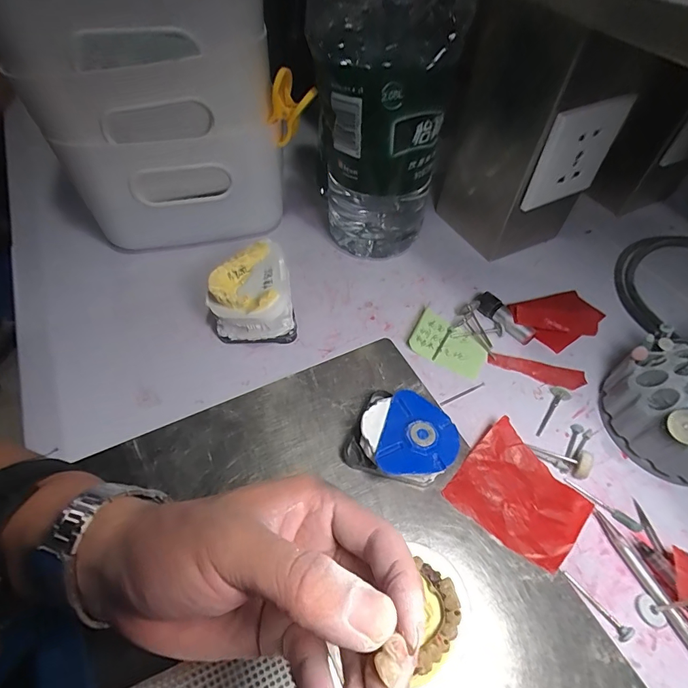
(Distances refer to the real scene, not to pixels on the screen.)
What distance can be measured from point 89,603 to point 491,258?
429 millimetres

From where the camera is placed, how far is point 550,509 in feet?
0.919

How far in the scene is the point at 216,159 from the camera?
0.357 metres

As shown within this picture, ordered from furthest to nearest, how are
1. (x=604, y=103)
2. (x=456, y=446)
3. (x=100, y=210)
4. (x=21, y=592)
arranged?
(x=100, y=210)
(x=604, y=103)
(x=456, y=446)
(x=21, y=592)

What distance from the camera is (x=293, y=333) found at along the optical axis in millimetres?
361

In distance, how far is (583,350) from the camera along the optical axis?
0.370 metres

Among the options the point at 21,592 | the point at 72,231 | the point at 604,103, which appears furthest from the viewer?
the point at 72,231

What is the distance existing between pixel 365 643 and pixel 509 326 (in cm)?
30.4

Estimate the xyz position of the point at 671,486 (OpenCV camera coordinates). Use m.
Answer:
(0.239, 0.104, 0.299)

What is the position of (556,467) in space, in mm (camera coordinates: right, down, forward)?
(157, 91, 303)

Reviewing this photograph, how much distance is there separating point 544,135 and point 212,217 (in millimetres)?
306

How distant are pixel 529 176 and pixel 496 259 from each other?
9.6 centimetres

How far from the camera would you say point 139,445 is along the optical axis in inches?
11.79

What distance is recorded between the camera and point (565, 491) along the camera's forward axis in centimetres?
28.6

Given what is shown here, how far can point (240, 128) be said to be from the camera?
0.347 meters

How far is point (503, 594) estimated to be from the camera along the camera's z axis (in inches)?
9.90

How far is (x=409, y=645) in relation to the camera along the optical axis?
12.7cm

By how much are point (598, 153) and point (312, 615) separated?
429mm

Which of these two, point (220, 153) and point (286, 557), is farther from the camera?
point (220, 153)

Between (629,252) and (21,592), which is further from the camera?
(629,252)

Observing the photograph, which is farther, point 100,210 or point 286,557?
point 100,210

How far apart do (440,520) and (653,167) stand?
0.448m

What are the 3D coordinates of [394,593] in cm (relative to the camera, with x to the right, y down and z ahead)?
(1.7, 8.3, 13.6)
